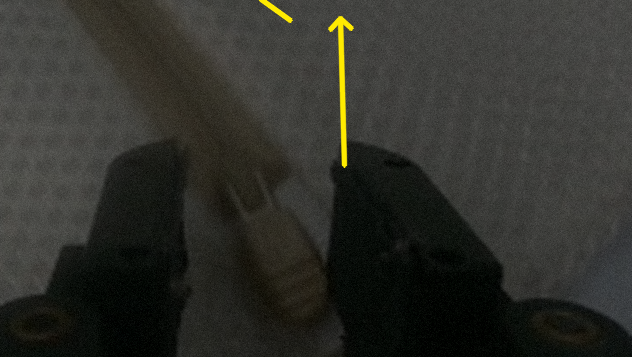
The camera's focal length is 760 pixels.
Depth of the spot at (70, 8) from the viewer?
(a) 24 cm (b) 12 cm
b
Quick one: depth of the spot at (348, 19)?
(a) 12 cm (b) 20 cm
a
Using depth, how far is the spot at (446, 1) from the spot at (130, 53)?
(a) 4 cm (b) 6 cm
b
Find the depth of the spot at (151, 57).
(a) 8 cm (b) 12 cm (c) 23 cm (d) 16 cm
b
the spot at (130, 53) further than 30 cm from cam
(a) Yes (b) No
b
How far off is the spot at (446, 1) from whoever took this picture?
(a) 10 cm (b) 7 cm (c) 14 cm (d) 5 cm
c
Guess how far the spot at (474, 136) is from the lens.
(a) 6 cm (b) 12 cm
b
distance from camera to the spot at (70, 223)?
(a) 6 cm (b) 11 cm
b
